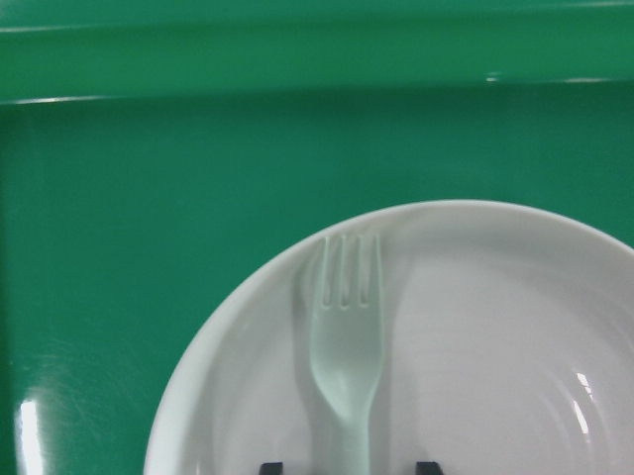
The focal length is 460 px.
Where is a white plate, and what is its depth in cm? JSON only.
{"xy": [509, 378], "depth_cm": 15.0}
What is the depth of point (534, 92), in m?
0.150
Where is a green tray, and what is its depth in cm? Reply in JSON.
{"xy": [181, 139], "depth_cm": 15.4}
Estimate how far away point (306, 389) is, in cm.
15.0
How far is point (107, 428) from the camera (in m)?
0.160
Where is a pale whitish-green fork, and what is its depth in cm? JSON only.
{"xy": [347, 356], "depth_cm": 14.8}
